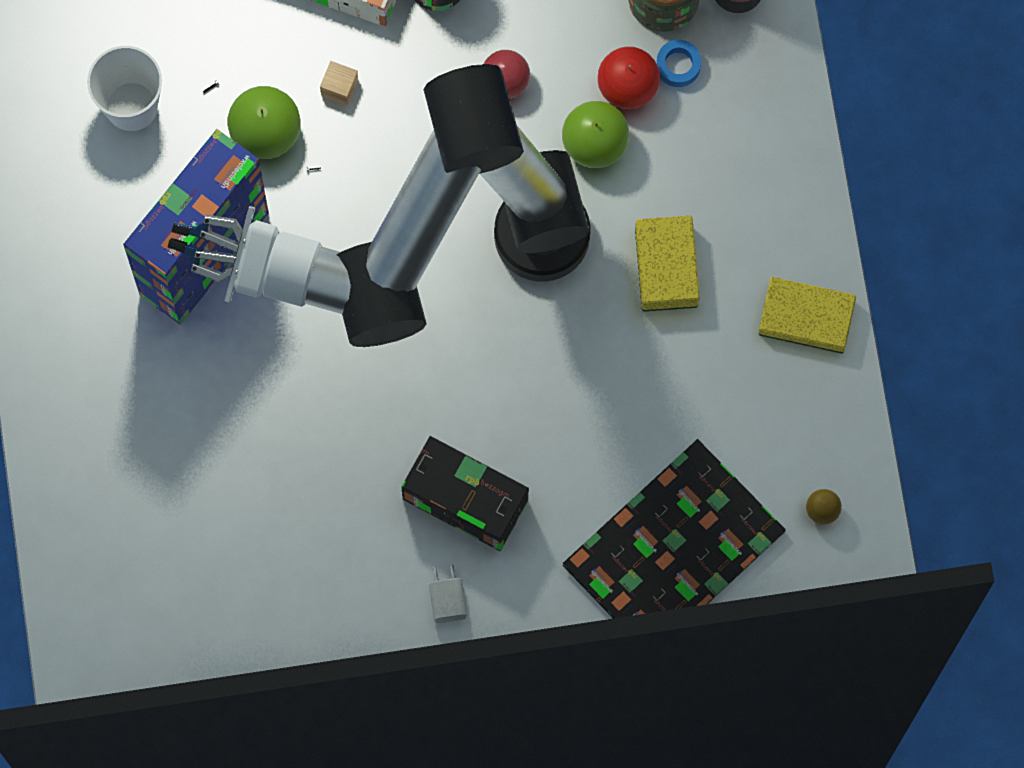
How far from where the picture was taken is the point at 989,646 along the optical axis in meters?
5.69

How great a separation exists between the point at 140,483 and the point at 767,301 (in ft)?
2.41

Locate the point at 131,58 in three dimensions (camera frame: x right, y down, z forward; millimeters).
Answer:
(-431, -369, 4814)

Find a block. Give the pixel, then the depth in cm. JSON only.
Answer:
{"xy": [339, 82], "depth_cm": 484.4}

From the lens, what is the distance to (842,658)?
14.936ft

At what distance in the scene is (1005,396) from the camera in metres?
5.77

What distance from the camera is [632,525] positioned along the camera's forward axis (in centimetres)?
474.3

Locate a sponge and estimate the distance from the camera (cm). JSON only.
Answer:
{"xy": [667, 263], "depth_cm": 478.9}

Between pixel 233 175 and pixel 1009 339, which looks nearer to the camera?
pixel 233 175

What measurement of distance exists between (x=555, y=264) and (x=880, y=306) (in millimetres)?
1103

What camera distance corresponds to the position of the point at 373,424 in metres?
4.78

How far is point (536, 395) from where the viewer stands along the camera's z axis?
15.723ft

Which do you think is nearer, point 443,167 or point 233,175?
point 443,167

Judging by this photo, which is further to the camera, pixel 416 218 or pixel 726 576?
pixel 726 576

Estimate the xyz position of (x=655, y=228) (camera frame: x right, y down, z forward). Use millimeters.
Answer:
(162, -176, 4799)

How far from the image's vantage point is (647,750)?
4985 millimetres

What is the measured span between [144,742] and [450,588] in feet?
1.54

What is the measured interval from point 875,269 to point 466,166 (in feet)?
5.17

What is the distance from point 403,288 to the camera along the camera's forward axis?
173.80 inches
